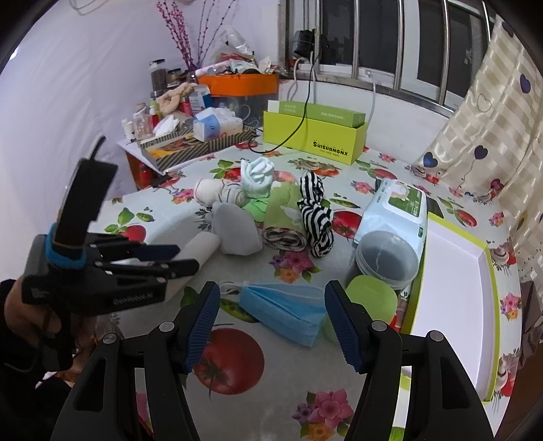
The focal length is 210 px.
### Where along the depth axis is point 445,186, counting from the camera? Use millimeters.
About 442 millimeters

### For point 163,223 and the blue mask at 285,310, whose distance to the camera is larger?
Point 163,223

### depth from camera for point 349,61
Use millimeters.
About 487 millimeters

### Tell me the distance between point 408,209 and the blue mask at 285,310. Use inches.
About 8.0 inches

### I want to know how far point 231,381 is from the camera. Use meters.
About 0.148 meters

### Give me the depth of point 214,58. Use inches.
About 21.9 inches

